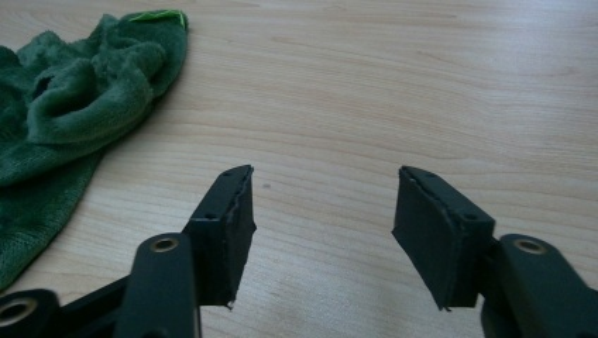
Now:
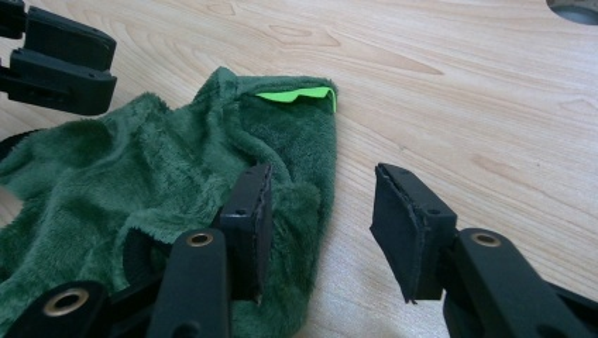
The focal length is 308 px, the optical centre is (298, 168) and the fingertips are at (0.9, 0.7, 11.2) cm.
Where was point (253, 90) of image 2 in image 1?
[125, 19]
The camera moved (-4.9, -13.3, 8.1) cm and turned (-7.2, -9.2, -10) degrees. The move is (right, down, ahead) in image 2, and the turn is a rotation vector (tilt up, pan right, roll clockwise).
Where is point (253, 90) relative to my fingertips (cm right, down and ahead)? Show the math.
In image 1: (125, 19)
Lens distortion: small
Without the rotation = (125, 19) rotated by (7.2, 9.2, 10) degrees = (206, -44)
Disparity in y = -44 - 90 = -134 px
Pixels from centre = -44 - 168 = -212 px
Depth = (focal length * move down - pixels from centre * move ahead) / disparity = (308 * (-13.3) - (-212) * 8.1) / (-134) = (-4096.4 - (-1717.2)) / (-134) = -2379.2 / (-134) = 17.8 cm
Right of the camera = (x - centre x) * depth / focal length = (253 - 298) * 17.8 / 308 = -2.6 cm
Down from the camera = (y - centre y) * depth / focal length = (90 - 168) * 17.8 / 308 = -4.5 cm
From the fingertips = (right, down, depth) - fingertips = (-2.6, -4.5, 17.8) - (0.9, 0.7, 11.2) = (-3.5, -5.2, 6.6) cm
Between the fingers? no
